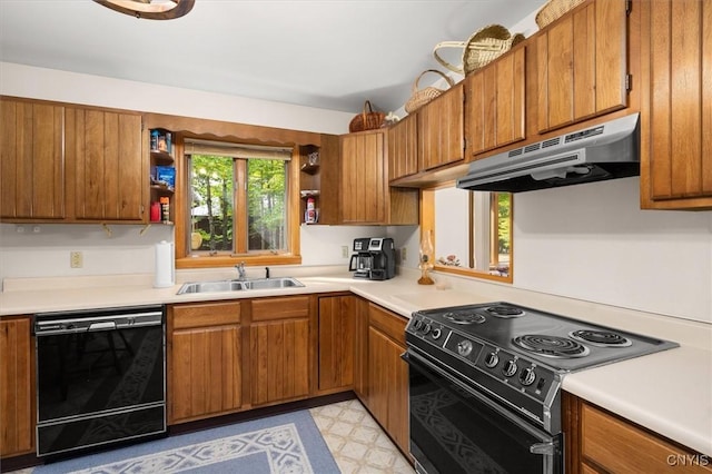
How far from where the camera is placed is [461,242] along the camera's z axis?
96.7 inches

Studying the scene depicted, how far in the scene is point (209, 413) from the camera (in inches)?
88.0

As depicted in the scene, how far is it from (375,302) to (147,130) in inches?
80.7

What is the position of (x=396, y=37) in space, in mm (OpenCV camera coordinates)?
(252, -1241, 2066)

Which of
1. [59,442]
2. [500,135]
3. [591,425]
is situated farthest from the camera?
[59,442]

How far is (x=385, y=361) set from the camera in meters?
2.06

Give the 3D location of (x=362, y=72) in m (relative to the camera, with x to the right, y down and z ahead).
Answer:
(0.05, -1.25, 2.52)

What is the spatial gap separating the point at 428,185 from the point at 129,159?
2.22 meters

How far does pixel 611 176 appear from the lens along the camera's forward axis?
4.55ft

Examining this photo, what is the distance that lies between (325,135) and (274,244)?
1139 millimetres

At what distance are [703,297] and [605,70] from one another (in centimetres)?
88

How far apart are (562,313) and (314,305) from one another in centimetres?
160

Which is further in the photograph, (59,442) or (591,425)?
(59,442)

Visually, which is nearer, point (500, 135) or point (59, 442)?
point (500, 135)

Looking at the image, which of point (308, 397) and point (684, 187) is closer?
point (684, 187)

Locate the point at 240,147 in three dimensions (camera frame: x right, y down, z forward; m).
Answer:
(-1.04, -0.81, 3.00)

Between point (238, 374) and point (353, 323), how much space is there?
885 mm

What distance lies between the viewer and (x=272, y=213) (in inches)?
127

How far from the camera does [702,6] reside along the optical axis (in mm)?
918

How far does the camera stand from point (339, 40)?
210 cm

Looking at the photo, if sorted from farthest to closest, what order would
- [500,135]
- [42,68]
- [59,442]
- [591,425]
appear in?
[42,68] → [59,442] → [500,135] → [591,425]

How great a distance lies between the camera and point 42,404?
190 centimetres

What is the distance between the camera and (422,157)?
221 centimetres
